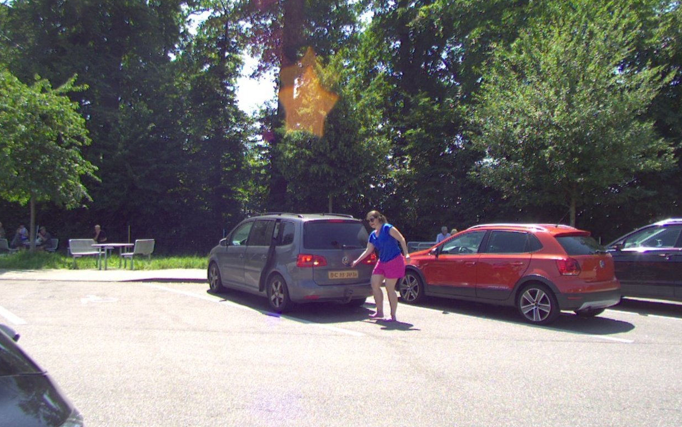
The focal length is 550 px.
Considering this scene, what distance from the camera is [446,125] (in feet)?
91.7

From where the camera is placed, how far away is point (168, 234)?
87.8 ft

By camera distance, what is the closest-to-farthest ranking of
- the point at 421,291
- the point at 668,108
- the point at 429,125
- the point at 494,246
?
the point at 494,246
the point at 421,291
the point at 668,108
the point at 429,125

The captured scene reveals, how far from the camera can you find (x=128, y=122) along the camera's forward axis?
25.1 meters

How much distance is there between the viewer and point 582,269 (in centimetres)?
853

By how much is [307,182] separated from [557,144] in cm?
768

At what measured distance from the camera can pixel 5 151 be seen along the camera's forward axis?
1846 cm

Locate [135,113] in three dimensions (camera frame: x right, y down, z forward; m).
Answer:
(-9.86, -4.64, 25.43)

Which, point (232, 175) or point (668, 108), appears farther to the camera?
point (232, 175)

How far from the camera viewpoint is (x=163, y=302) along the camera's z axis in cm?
954

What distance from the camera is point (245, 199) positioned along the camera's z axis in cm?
3101

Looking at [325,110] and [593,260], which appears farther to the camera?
[325,110]

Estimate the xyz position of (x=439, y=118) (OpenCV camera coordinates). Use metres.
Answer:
(4.52, -4.27, 26.78)

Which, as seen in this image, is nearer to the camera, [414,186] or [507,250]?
[507,250]

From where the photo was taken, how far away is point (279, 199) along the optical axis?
96.7 ft

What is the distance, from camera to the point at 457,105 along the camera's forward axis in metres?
27.4

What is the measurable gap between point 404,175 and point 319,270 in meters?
17.2

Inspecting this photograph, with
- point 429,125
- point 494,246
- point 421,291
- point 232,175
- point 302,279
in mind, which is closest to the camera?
point 302,279

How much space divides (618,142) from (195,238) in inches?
760

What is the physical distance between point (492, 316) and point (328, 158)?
32.8ft

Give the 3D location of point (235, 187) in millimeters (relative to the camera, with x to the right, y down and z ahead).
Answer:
(-5689, -1358, 29238)

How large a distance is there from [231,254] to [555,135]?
1264 cm

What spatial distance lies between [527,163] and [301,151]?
7.96 metres
